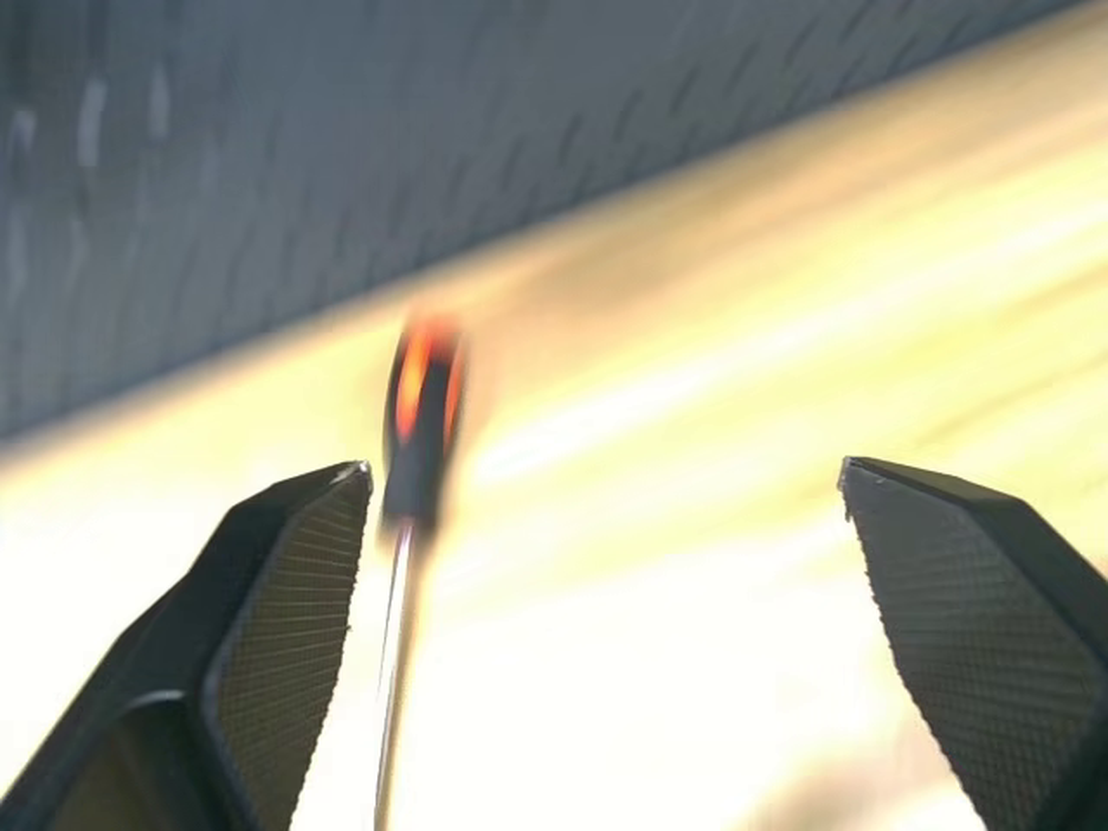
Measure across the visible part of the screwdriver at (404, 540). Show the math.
Physical span ≈ 15.4 cm
Opposite edges: (379, 732), (434, 319)
Apparent span = √((434 - 379)² + (732 - 319)²) = 417 px
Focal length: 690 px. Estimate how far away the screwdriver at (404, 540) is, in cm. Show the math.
Depth = focal length · physical span / apparent span = 690 · 15.4 / 417 = 25.5 cm
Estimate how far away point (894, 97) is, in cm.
28.6
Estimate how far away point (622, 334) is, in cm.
25.6
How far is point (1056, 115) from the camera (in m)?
0.260
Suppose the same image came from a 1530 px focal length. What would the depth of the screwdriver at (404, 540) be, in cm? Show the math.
Depth = focal length · physical span / apparent span = 1530 · 15.4 / 417 = 56.5 cm
